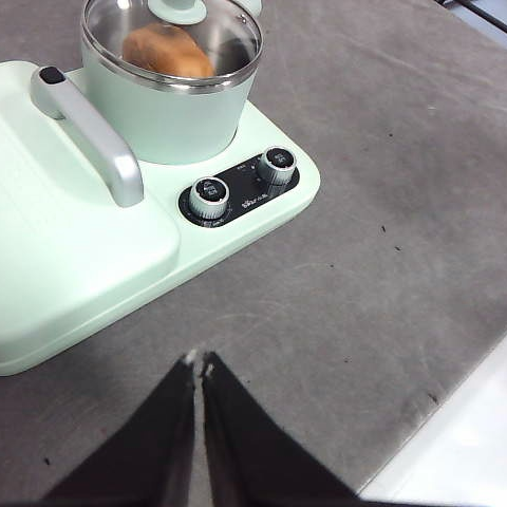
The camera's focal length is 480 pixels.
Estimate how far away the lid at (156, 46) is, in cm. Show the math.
True size ≈ 14.8 cm
Endpoints: (88, 46), (261, 46)
Size in the image = 261 - 88 = 173 px
Depth = focal length · true size / size in the image = 480 · 14.8 / 173 = 41.1 cm
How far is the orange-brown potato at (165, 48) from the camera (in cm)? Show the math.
True size ≈ 7.5 cm
Endpoints: (125, 41), (207, 57)
Size in the image = √((207 - 125)² + (57 - 41)²) = 84 px
Depth = focal length · true size / size in the image = 480 · 7.5 / 84 = 42.9 cm
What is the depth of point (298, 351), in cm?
42.3
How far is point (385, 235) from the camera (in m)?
0.520
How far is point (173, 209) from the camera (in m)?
0.414
